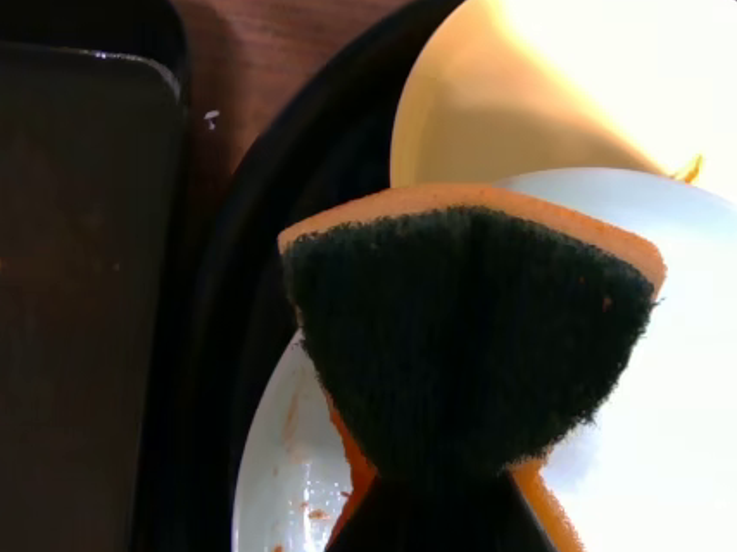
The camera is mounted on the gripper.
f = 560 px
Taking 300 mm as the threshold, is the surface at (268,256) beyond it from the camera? no
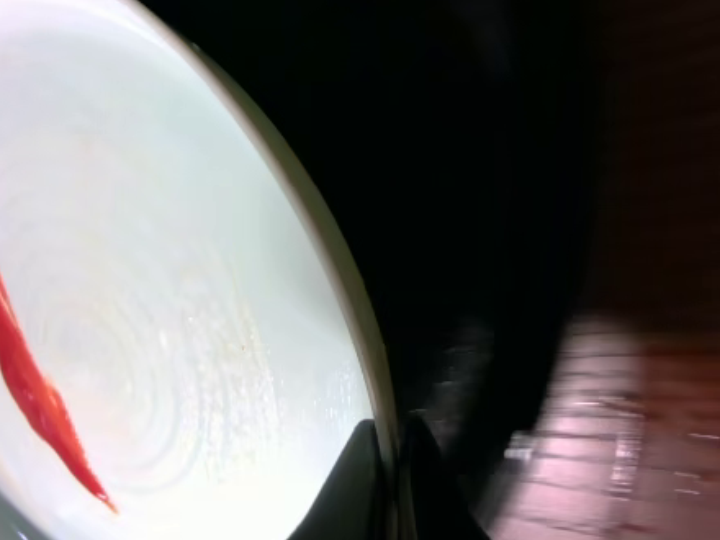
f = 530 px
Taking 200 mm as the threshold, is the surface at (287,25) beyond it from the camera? no
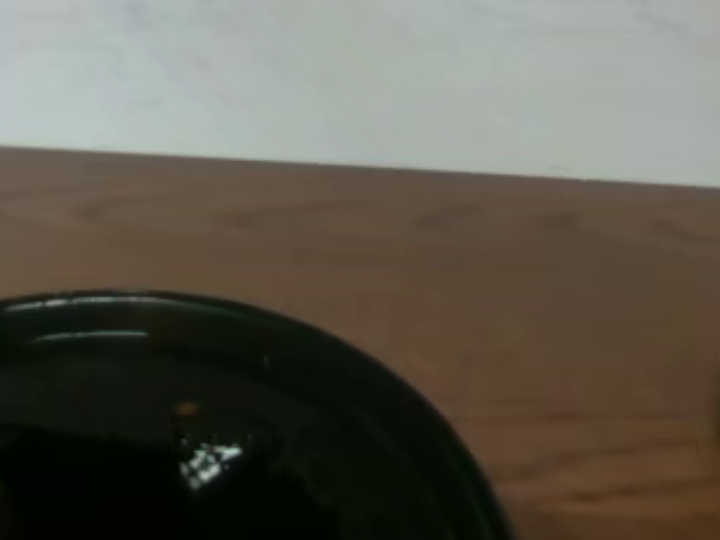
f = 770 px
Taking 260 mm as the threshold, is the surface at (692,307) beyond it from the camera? yes
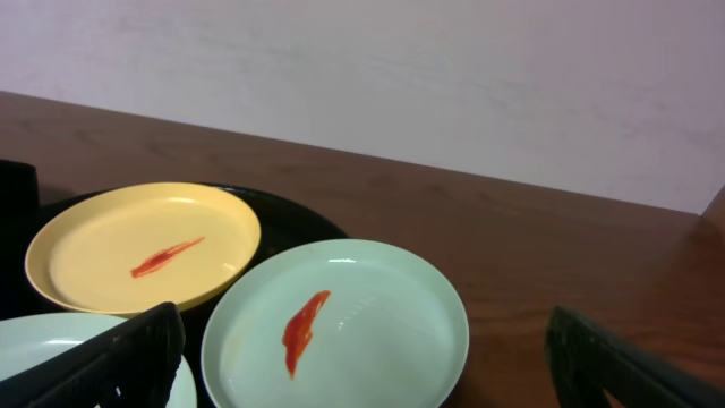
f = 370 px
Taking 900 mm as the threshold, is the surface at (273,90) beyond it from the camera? no
